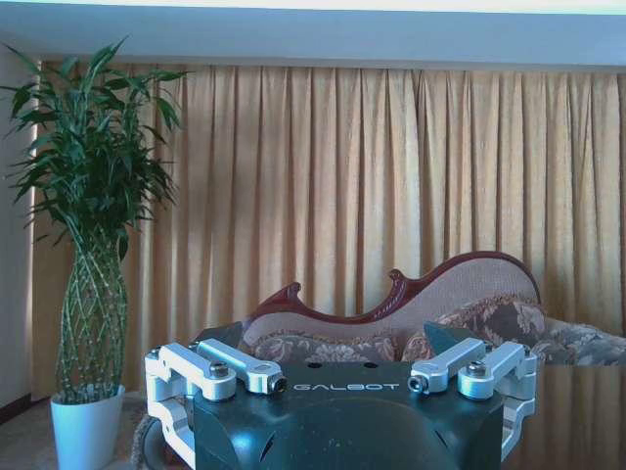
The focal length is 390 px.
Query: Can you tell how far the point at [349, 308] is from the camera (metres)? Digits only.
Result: 2.65
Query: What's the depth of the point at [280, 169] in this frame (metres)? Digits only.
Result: 2.68
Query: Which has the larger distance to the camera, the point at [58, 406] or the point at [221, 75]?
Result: point at [221, 75]
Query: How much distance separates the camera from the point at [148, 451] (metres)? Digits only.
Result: 1.16
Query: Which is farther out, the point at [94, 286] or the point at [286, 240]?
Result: point at [286, 240]
